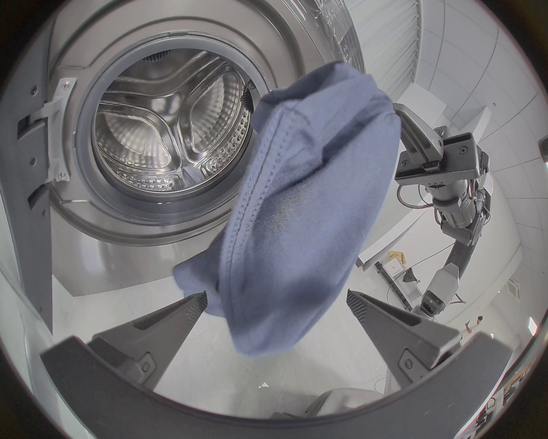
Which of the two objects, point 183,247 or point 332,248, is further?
point 183,247

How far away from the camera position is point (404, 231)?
133.1 cm

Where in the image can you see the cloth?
[303,217]

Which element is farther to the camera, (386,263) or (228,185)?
(386,263)

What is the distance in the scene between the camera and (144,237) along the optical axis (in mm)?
246

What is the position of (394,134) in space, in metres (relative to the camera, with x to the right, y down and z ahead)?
(0.093, -0.065, 0.085)

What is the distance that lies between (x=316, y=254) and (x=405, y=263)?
285.8 cm

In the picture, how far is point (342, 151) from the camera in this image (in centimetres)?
7.3

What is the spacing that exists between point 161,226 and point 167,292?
0.960ft

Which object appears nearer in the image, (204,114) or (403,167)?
(403,167)

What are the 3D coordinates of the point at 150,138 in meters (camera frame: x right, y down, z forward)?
(-0.373, -0.243, 0.331)

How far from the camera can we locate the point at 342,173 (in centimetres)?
7.4

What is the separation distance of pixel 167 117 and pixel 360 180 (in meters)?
0.52

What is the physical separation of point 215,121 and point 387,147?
547mm

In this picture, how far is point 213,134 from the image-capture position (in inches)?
18.87

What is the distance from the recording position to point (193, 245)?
389 millimetres

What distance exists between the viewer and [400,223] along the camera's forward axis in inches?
52.24

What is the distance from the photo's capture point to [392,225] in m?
1.43
